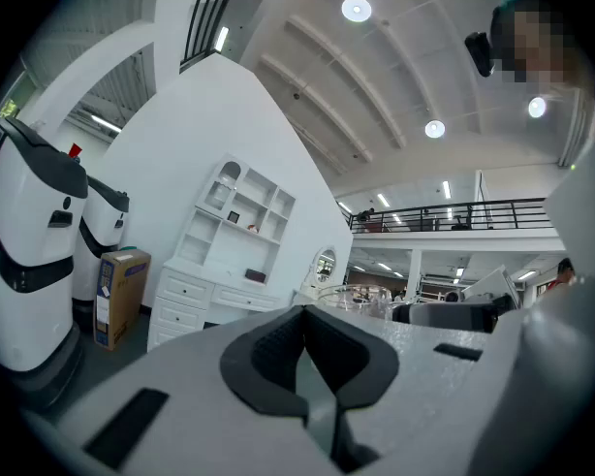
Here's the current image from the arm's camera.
<question>between the spot at pixel [346, 254] and the spot at pixel [298, 270] which is further from camera</question>
<answer>spot at pixel [346, 254]</answer>
<question>Give me the depth of the spot at pixel [247, 262]. Report lengths in feet.</question>
<answer>5.7</answer>
<question>distance from camera to the spot at pixel [286, 273] (feet)?</question>
<answer>6.6</answer>
<question>Quick one: depth of the spot at pixel [324, 235] (feet)?</question>
<answer>8.1</answer>
<question>Please tell me the depth of the spot at pixel [225, 298] as seen from the camera. Report lengths in feet.</question>
<answer>3.4</answer>
<question>please estimate depth for the spot at pixel [419, 119]
Report lengths in feet.</question>
<answer>10.2</answer>
